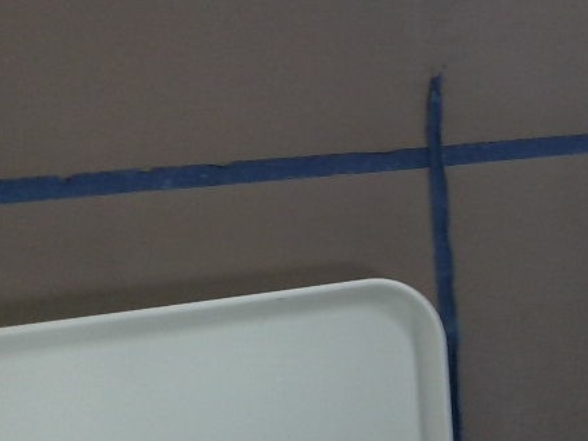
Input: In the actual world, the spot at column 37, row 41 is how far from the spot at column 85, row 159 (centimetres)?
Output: 5.2
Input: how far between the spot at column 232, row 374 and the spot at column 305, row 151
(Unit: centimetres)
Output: 10.4
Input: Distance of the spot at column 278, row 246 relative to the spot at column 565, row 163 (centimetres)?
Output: 15.3
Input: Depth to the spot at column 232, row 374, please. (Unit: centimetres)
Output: 27.7
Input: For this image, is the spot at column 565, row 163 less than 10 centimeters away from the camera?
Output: nope
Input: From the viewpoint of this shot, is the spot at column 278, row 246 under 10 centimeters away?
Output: nope
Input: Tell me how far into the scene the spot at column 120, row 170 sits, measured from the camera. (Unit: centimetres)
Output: 27.1
